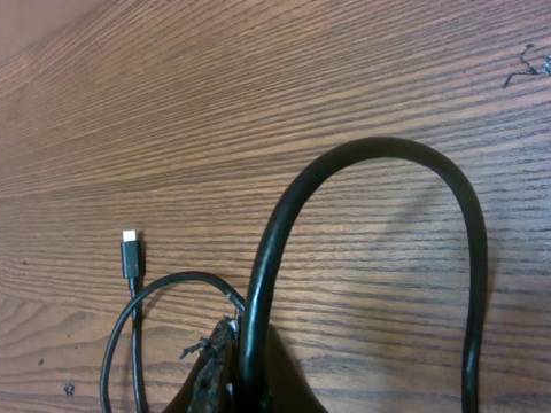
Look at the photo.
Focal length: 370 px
Checking: how far is the spot at column 60, row 87 from my camera right now? -> 13.0 in.
What's the camera-distance offset of the spot at column 110, row 41 beyond the spot at column 417, row 301? -> 6.0 in.
The spot at column 434, row 160 and the spot at column 140, row 163: which one is nearer to the camera? -> The spot at column 434, row 160.
From the camera, how far is the spot at column 533, row 205? -> 5.4 in.
Tell me the distance between the camera and the spot at column 431, row 285. -> 5.8 in.
How far is the spot at column 434, row 160 to the spot at column 533, row 205? -> 2.2 in.
